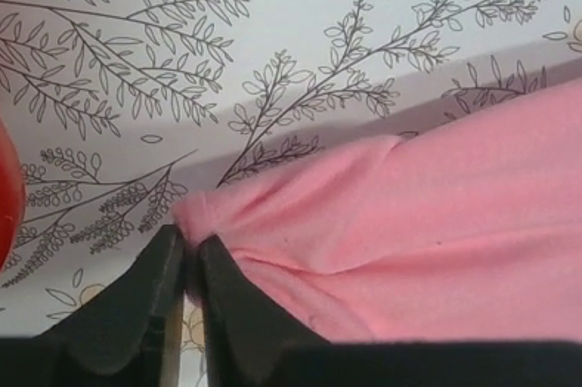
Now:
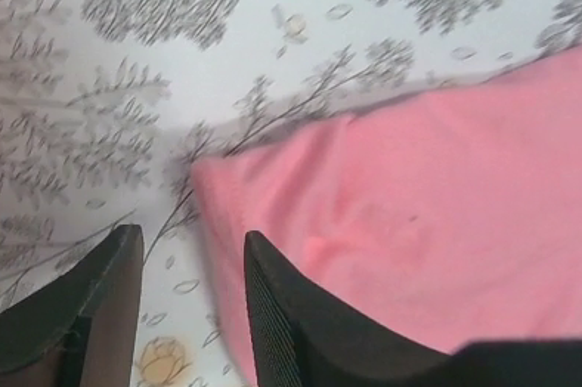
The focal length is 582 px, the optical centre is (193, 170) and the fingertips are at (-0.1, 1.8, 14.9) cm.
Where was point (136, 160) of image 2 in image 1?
[203, 90]
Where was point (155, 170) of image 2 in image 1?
[225, 104]
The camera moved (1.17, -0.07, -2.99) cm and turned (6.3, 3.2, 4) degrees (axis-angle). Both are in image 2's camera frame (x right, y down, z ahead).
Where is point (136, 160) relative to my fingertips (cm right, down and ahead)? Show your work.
In image 1: (203, 90)
Lens distortion: small
Corrected for the turn = (203, 90) rotated by (-6.3, -3.2, -4) degrees = (167, 155)
Shift in x = 167 − 136 = 31 px
Pixels from centre = 167 − 193 = -26 px
Depth = (focal length × move right − pixels from centre × move ahead) ÷ shift = (582 × 1.17 − (-26) × (-2.99)) ÷ 31 = (680.94 − 77.74) ÷ 31 = 603.2 ÷ 31 = 19.5 cm
Right of the camera = (x − centre x) × depth ÷ focal length = (136 − 193) × 19.5 ÷ 582 = -1.9 cm
Down from the camera = (y − centre y) × depth ÷ focal length = (160 − 170) × 19.5 ÷ 582 = -0.3 cm
Offset = (right, down, depth) − fingertips = (-1.9, -0.3, 19.5) − (-0.1, 1.8, 14.9) = (-1.8, -2.1, 4.6) cm
Between the fingers? no
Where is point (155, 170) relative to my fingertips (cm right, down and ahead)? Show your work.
In image 1: (225, 104)
Lens distortion: small
Corrected for the turn = (225, 104) rotated by (-6.3, -3.2, -4) degrees = (190, 167)
Shift in x = 190 − 155 = 35 px
Pixels from centre = 190 − 193 = -3 px
Depth = (focal length × move right − pixels from centre × move ahead) ÷ shift = (582 × 1.17 − (-3) × (-2.99)) ÷ 35 = (680.94 − 8.97) ÷ 35 = 671.97 ÷ 35 = 19.2 cm
Right of the camera = (x − centre x) × depth ÷ focal length = (155 − 193) × 19.2 ÷ 582 = -1.3 cm
Down from the camera = (y − centre y) × depth ÷ focal length = (170 − 170) × 19.2 ÷ 582 = 0.0 cm
Offset = (right, down, depth) − fingertips = (-1.3, 0.0, 19.2) − (-0.1, 1.8, 14.9) = (-1.2, -1.8, 4.3) cm
Between the fingers? no
